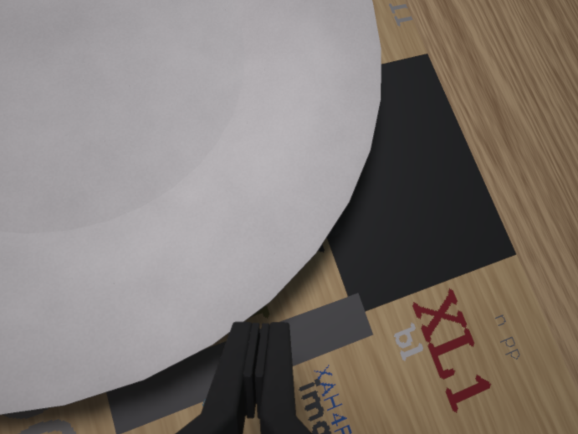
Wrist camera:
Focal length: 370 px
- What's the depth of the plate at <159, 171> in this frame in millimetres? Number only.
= 138
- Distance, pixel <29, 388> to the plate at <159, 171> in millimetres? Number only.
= 79
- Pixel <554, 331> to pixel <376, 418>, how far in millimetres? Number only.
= 83
